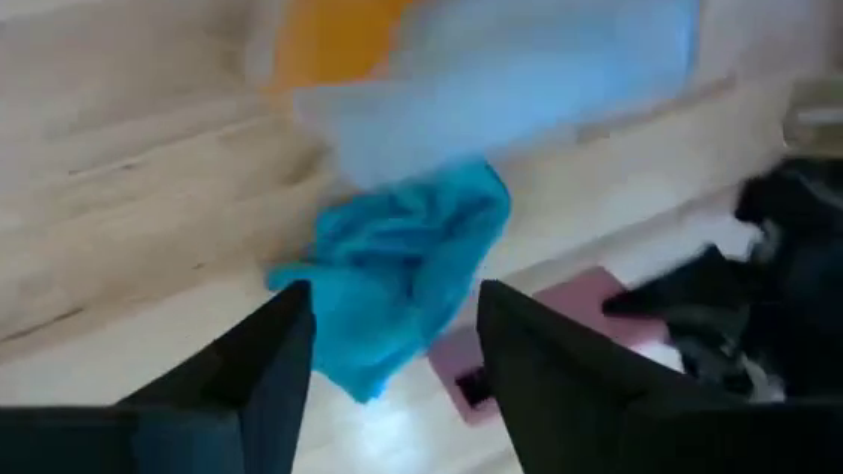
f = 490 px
What's the left-right and up-down distance between where the gripper is pointing and the bottle in centimetres? Roughly is fine. Say it as you would aloud.
Answer:
One centimetre left and seven centimetres up
I need the approach-axis distance from the fingertips to the bottle. In centimetres, please. Roughly is fine. Say it as you would aloud.
Answer:
Twenty-five centimetres
How far is it from the fingertips to the cloth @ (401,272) in centimetres? Roughly is fine. Say it as you would aloud.
Answer:
Twenty-five centimetres
